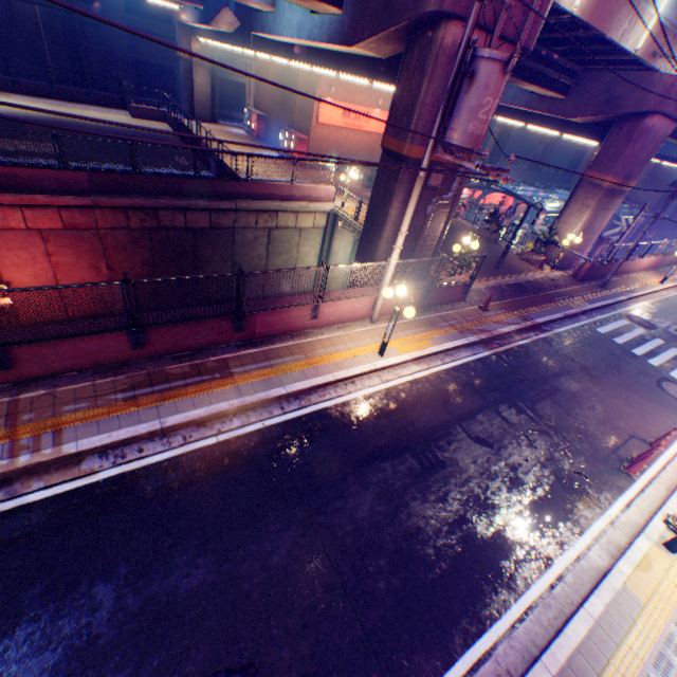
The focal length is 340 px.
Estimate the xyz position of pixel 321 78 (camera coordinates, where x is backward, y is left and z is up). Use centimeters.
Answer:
(-2327, 120, 1785)

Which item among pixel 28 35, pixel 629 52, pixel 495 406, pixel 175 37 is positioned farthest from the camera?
pixel 175 37

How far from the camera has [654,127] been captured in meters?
16.1

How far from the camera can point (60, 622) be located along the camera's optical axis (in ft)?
14.8

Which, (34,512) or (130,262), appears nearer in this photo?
(34,512)

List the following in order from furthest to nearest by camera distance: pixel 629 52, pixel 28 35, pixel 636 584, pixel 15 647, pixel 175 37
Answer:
pixel 175 37 → pixel 28 35 → pixel 629 52 → pixel 636 584 → pixel 15 647

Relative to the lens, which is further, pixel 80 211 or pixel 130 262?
pixel 130 262

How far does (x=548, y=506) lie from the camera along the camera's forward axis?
7508 millimetres

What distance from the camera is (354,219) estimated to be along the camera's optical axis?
19031 mm

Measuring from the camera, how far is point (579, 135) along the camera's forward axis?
18734mm

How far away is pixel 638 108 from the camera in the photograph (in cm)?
1550

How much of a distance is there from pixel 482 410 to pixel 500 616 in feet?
15.8

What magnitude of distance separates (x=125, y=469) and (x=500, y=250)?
21.2 metres

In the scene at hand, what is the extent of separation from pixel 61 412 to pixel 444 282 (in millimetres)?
11837

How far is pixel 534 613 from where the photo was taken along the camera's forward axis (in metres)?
5.78

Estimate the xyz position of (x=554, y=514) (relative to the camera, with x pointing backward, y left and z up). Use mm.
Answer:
(-7375, -4713, -3837)

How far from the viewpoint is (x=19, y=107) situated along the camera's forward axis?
348 centimetres

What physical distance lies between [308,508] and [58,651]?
147 inches

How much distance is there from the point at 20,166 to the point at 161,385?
12260 millimetres

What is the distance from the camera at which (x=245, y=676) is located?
14.7 ft

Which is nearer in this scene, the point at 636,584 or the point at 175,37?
the point at 636,584

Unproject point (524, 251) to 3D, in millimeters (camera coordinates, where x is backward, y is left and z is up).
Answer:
(-19641, -10772, 5064)

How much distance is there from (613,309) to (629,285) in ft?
17.0
